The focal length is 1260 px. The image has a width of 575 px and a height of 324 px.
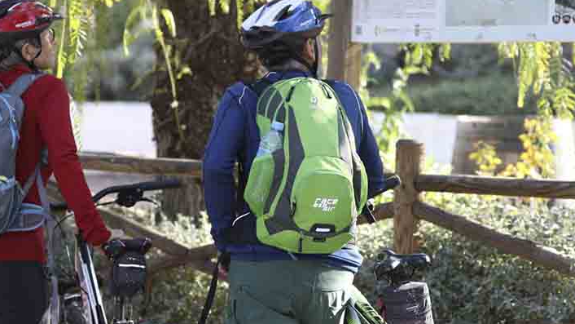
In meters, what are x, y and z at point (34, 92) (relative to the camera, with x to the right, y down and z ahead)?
(-0.79, -0.22, 3.95)

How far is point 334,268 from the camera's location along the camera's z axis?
356cm

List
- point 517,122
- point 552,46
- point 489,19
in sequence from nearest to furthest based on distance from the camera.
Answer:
1. point 489,19
2. point 552,46
3. point 517,122

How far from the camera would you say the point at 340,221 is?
11.1 ft

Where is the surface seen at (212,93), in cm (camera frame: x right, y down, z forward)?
(-44, -40, 739)

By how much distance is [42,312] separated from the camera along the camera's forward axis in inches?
159

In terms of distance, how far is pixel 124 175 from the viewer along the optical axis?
57.7ft

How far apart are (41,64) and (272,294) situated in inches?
46.1

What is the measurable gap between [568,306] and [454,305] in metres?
0.52

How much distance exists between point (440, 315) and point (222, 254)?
1.69m

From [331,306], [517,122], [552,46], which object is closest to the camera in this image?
[331,306]

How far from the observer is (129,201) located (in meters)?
4.16

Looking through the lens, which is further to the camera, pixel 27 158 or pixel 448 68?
pixel 448 68

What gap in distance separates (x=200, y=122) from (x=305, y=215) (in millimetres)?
4118

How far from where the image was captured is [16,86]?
3950mm

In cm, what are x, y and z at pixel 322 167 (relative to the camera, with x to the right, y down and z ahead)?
(9, 2, 334)

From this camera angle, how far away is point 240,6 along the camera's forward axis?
598 cm

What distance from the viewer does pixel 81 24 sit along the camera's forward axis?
18.8 feet

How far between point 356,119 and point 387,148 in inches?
200

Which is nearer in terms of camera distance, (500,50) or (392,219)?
(392,219)

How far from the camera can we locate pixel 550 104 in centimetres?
731

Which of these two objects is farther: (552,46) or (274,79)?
(552,46)

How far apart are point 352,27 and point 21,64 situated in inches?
77.9
